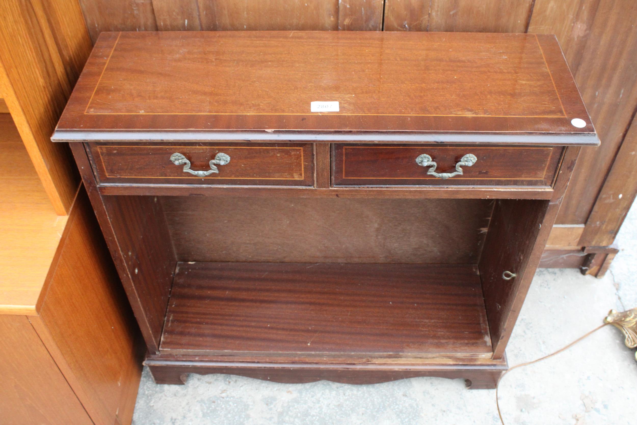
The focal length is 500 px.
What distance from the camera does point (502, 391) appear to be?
5.53 feet

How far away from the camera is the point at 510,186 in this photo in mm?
1141

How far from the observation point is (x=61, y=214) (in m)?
1.26

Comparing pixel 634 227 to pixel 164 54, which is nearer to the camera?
pixel 164 54

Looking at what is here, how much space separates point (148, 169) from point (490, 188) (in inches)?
30.7

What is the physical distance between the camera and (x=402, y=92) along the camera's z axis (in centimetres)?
115

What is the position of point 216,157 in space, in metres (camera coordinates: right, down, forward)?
(-0.22, -0.12, 1.10)

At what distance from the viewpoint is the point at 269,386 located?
1.71 metres

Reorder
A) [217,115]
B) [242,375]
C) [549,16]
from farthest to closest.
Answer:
[242,375] > [549,16] > [217,115]

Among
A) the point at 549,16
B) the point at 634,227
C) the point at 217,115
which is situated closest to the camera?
the point at 217,115

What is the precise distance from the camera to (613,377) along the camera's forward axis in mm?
1717

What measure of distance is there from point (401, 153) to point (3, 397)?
4.00ft

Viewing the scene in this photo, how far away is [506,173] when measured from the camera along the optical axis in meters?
1.12

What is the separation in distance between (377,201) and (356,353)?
1.64 feet

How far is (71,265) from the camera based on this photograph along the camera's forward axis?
1272 millimetres

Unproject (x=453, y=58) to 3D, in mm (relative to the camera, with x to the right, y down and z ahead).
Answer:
(338, -383, 1246)

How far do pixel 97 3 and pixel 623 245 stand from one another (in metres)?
2.20

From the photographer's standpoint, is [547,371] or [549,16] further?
[547,371]

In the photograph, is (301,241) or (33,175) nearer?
(33,175)

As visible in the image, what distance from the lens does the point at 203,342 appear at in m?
1.63

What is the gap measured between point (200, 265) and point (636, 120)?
1531mm

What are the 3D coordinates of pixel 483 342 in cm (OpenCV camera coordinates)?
(53, 42, 161)

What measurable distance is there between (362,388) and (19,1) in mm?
1455
